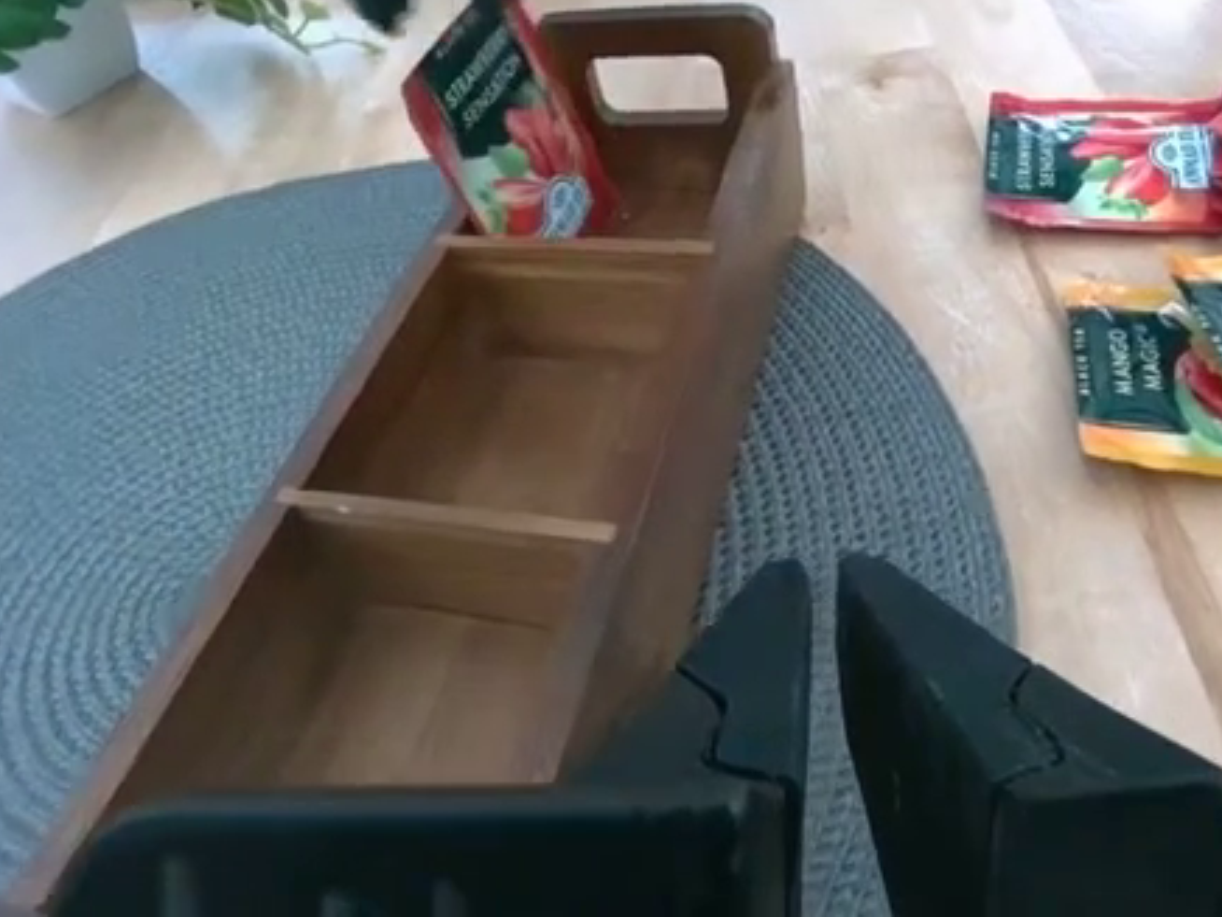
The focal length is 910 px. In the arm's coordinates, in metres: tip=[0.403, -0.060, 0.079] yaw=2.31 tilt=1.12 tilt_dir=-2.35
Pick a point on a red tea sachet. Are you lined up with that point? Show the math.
Red tea sachet: at (503, 133)
Where the gripper would land if lowered straight down: (839, 823)
Gap right in the image: about -0.069 m
Gap up in the image: about 0.153 m
Image right, in the arm's axes = (cos(yaw), sin(yaw)) = (cos(2.31), sin(2.31)) = (-0.674, 0.739)
Image up, in the arm's axes = (-sin(yaw), cos(yaw)) = (-0.739, -0.674)
Move = gap right * image right + gap up * image up = -0.069 * (-0.674, 0.739) + 0.153 * (-0.739, -0.674) = (-0.067, -0.154) m
Target = tip + move = (0.403, -0.060) + (-0.067, -0.154) = (0.336, -0.214) m
Distance to move = sqrt((-0.067)^2 + (-0.154)^2) = 0.168 m
Lined up (within 0.02 m)? 0.168 >= 0.02, so no
